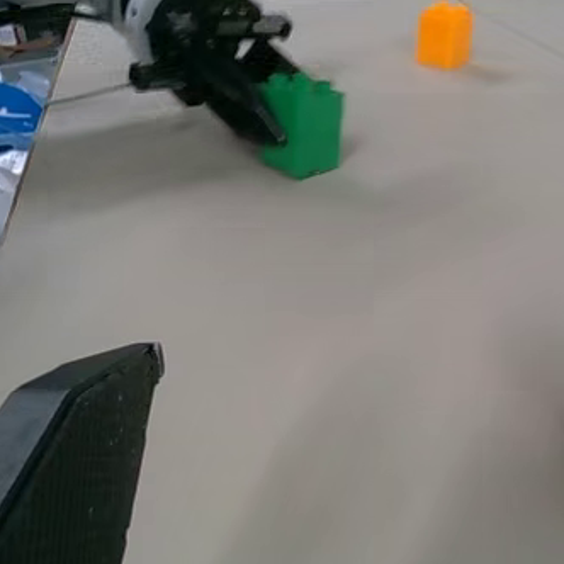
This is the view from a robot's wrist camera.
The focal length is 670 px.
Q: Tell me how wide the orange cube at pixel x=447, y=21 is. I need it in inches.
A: 1.6in
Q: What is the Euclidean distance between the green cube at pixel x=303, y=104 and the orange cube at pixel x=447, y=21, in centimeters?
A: 23.1cm
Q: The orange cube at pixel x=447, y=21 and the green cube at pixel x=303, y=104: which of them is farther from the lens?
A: the orange cube
